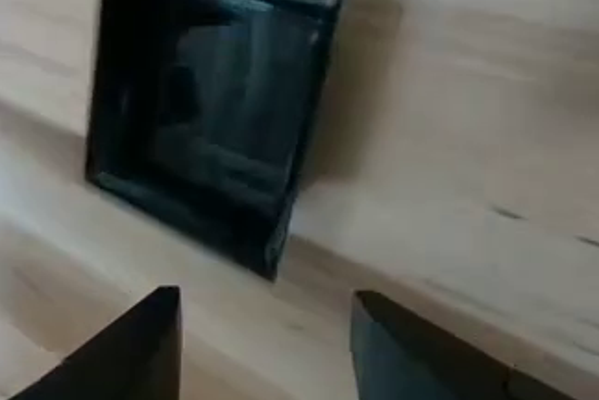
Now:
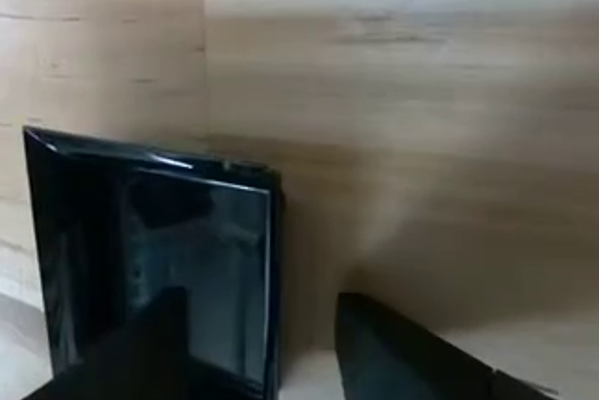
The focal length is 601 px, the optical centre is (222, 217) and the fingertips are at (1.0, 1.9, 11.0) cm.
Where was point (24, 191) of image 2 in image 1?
[86, 7]
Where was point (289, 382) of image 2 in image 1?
[300, 207]
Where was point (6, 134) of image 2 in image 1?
out of view
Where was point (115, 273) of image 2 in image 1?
[156, 97]
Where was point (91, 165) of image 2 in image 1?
out of view
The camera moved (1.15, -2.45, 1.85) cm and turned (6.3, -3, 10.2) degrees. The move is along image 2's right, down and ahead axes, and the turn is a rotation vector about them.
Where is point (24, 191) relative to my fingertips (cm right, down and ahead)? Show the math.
In image 1: (86, 7)
Lens distortion: small
With the camera's turn undone = (86, 7) rotated by (-6.3, 3, -10.2) degrees = (94, 104)
Parallax in y = 104 - 191 = -87 px
Pixels from centre = 104 - 217 = -113 px
Depth = (focal length · move down - pixels from centre · move ahead) / parallax = (601 · (-2.45) - (-113) · 1.85) / (-87) = (-1472.45 - (-209.05)) / (-87) = -1263.4 / (-87) = 14.5 cm
Right of the camera = (x - centre x) · depth / focal length = (24 - 222) · 14.5 / 601 = -4.8 cm
Down from the camera = (y - centre y) · depth / focal length = (191 - 217) · 14.5 / 601 = -0.6 cm
Offset = (right, down, depth) - fingertips = (-4.8, -0.6, 14.5) - (1.0, 1.9, 11.0) = (-5.8, -2.5, 3.5) cm
Between the fingers? no
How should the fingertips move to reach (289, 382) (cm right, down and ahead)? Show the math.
In image 1: (300, 207)
Lens distortion: small
With the camera's turn undone = (300, 207) rotated by (-6.3, 3, -10.2) degrees = (335, 256)
Parallax in y = 256 - 382 = -126 px
Pixels from centre = 256 - 217 = 39 px
Depth = (focal length · move down - pixels from centre · move ahead) / parallax = (601 · (-2.45) - 39 · 1.85) / (-126) = (-1472.45 - 72.15) / (-126) = -1544.6 / (-126) = 12.3 cm
Right of the camera = (x - centre x) · depth / focal length = (289 - 222) · 12.3 / 601 = 1.4 cm
Down from the camera = (y - centre y) · depth / focal length = (382 - 217) · 12.3 / 601 = 3.4 cm
Offset = (right, down, depth) - fingertips = (1.4, 3.4, 12.3) - (1.0, 1.9, 11.0) = (0.4, 1.5, 1.3) cm
Between the fingers? maybe
